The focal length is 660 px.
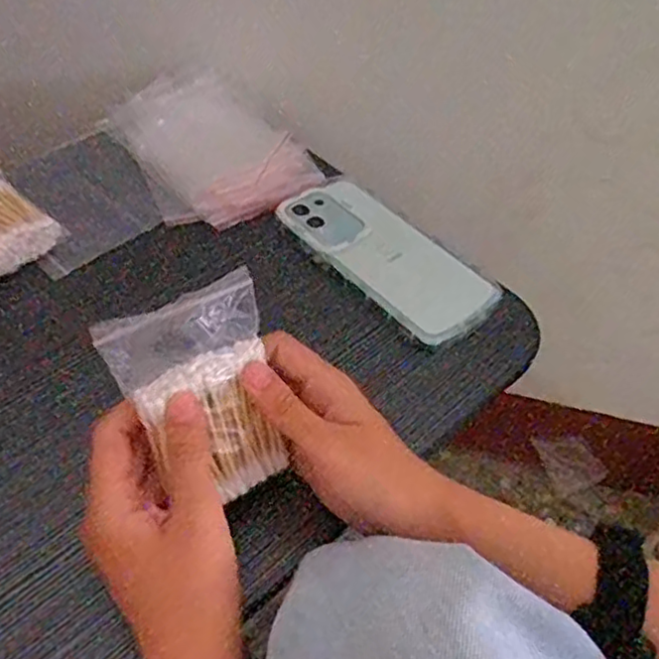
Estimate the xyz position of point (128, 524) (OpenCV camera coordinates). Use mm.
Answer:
(-85, 82, 278)

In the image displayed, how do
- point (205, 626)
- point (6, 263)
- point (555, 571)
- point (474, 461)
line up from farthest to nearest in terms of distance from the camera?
point (474, 461), point (6, 263), point (555, 571), point (205, 626)

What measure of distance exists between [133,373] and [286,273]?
0.639 feet

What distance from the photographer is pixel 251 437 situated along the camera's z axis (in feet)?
1.10

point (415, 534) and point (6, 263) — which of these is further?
point (6, 263)

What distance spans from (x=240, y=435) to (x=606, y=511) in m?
0.71

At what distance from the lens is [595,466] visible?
0.87 m

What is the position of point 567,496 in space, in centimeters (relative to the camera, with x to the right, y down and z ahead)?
(32.0, 22.5, 89.1)

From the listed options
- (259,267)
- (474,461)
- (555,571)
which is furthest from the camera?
(474,461)

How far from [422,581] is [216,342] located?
0.14m

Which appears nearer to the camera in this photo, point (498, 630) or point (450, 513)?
point (498, 630)

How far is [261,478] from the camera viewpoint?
13.29 inches

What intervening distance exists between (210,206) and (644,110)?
0.34 m

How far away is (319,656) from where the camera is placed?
0.26 metres

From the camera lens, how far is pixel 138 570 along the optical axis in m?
0.27

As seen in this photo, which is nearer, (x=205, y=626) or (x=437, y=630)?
(x=437, y=630)

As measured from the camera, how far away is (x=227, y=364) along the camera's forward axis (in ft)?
1.04

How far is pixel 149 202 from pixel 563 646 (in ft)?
1.29

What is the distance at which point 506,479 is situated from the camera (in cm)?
90.8

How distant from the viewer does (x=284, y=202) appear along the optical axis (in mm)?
495

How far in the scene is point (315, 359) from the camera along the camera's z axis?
341mm

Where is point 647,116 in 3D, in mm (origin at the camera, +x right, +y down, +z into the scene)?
(247, -166, 515)

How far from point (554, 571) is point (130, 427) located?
206 mm
